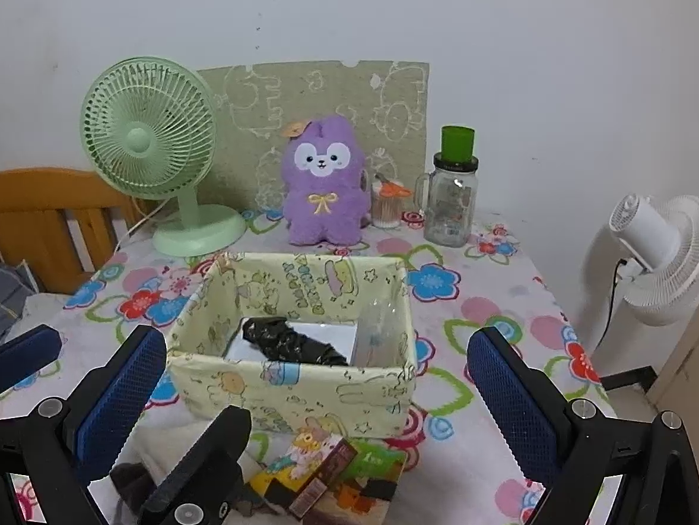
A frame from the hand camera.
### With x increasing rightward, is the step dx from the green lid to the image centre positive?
No.

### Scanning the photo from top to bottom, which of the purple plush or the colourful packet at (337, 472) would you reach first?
The purple plush.

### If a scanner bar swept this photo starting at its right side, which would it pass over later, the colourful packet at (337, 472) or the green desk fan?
The green desk fan.

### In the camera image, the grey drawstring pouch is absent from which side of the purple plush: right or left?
Right.

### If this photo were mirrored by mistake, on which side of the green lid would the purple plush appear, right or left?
Right.

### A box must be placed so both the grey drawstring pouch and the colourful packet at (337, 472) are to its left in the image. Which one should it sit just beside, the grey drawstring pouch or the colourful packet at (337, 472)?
The colourful packet.

